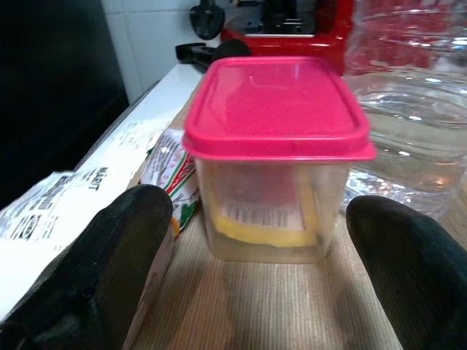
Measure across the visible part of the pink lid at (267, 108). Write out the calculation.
Physical size ≈ 6.3 cm
Edges: (191, 108), (361, 109)
Size in pixels = √((361 − 191)² + (109 − 108)²) = 170 px
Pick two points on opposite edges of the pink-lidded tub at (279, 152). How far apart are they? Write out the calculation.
Physical size ≈ 10.4 cm
Edges: (279, 57), (279, 262)
Size in pixels = 262 − 57 = 205 px
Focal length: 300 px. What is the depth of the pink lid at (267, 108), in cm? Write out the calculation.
Distance from the camera = focal length × physical size / size in pixels = 300 × 6.3 / 170 = 11.1 cm
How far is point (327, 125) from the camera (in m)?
0.10
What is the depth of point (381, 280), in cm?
8.1
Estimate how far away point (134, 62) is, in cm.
55.5
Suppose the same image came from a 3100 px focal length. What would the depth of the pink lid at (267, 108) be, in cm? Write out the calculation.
Distance from the camera = focal length × physical size / size in pixels = 3100 × 6.3 / 170 = 114.9 cm
